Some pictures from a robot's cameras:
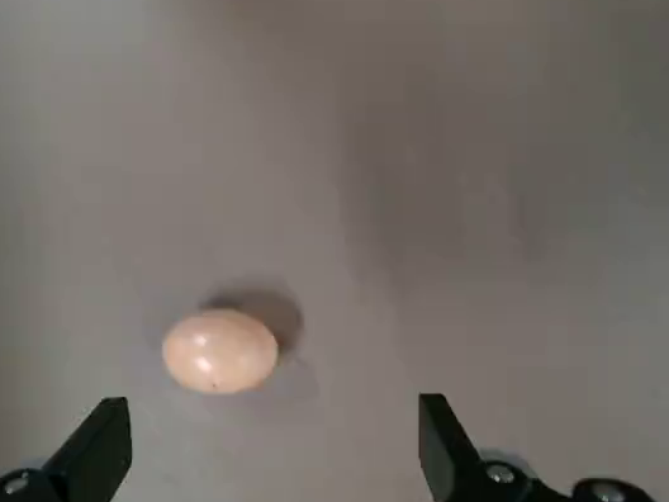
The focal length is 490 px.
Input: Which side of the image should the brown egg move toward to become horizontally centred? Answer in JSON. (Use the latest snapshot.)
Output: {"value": "right"}
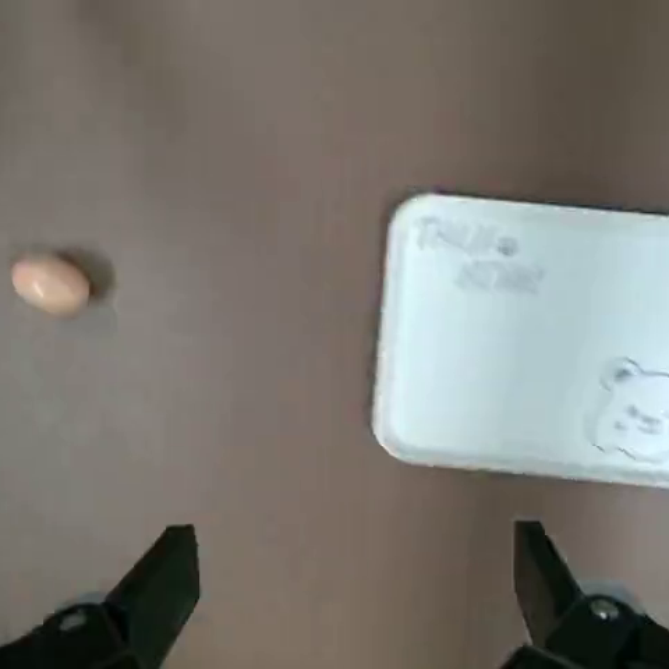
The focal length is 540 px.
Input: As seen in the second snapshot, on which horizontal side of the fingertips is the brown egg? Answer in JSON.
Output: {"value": "left"}
